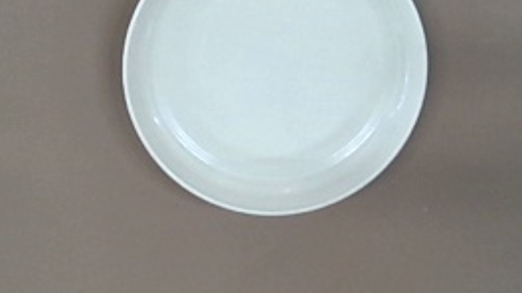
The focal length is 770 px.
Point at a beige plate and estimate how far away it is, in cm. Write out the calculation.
Location: (275, 68)
Edge pixels: (123, 69), (428, 69)
Size in pixels = 428 - 123 = 305 px
True size ≈ 20.0 cm
Distance = focal length × true size / size in pixels = 770 × 20.0 / 305 = 50.5 cm
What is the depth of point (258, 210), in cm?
53.1
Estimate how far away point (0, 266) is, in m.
0.57
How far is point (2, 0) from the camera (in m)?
0.51
